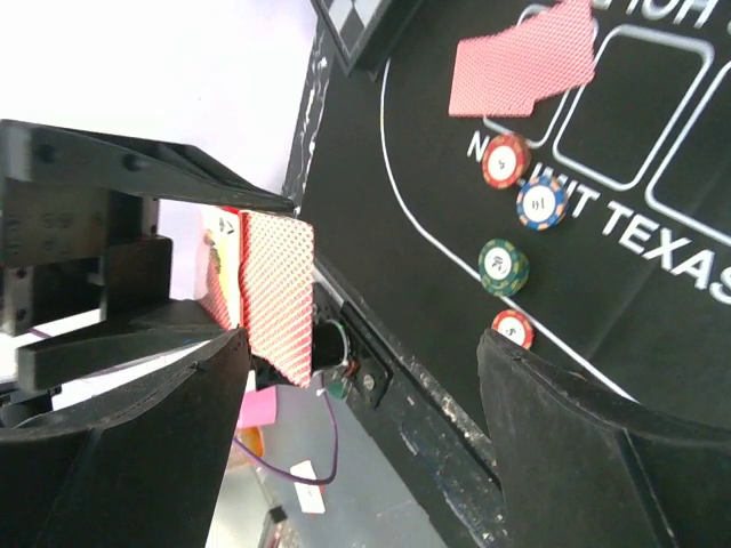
the surface at x=311, y=154 further than 100 cm from cam
Answer:
No
What's the as-the-crow-flies distance from the surface at x=368, y=251 to the surface at x=315, y=123 (cm)? Roughly is fine. Use a full sentence.
Answer:
The direct distance between the surface at x=368, y=251 and the surface at x=315, y=123 works out to 21 cm.
Estimate the true distance between the surface at x=311, y=154 and the surface at x=322, y=166. I need it in cm. Roughly is fine. Use a full sentence.
Answer:
The direct distance between the surface at x=311, y=154 and the surface at x=322, y=166 works out to 4 cm.
Please report the distance between the lens and the surface at x=315, y=123. I need it in cm. Roughly is fine. Use a full sentence.
Answer:
Looking through the camera, the surface at x=315, y=123 is about 62 cm away.
What depth does the camera see the surface at x=701, y=401 at (cm)? Roughly is fine. Use a full sentence.
Answer:
The distance from the camera to the surface at x=701, y=401 is 29 cm.
How distant is the surface at x=562, y=462 from the surface at x=701, y=401 (cm)? Roughly is fine. Use a full sentence.
Answer:
Between the surface at x=701, y=401 and the surface at x=562, y=462, the distance is 27 cm.
Tell me by how much the surface at x=368, y=251 is farther from the camera than the surface at x=562, y=462. I need it in cm. Roughly is fine. Use a full sentence.
Answer:
With the surface at x=562, y=462 set to zero depth, the surface at x=368, y=251 sits at 47 cm.
